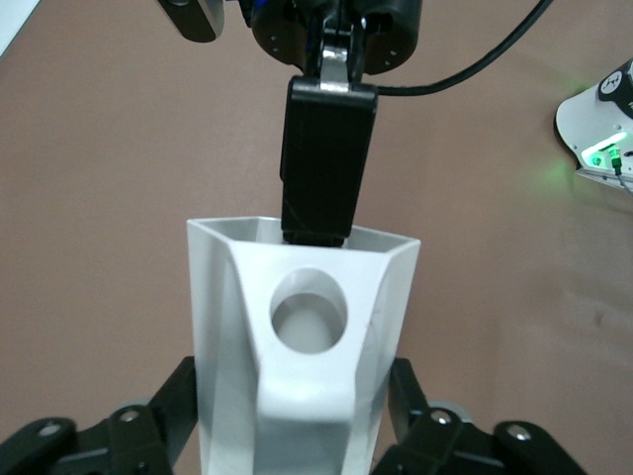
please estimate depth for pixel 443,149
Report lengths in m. approx. 0.693 m
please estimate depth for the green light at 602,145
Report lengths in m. approx. 0.704 m
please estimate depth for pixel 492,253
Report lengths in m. approx. 0.647 m
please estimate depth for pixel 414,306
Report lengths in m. approx. 0.589 m
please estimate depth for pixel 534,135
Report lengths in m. approx. 0.751 m
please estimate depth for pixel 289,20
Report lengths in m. approx. 0.180 m
